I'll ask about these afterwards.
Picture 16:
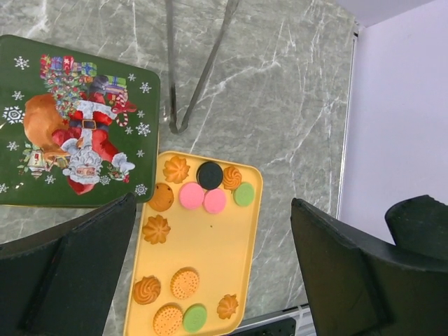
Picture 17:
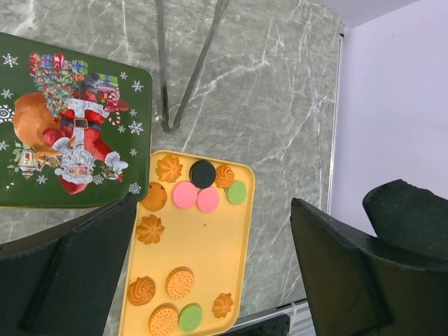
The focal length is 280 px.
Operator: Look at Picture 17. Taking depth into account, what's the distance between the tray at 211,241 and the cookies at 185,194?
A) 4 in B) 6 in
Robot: A
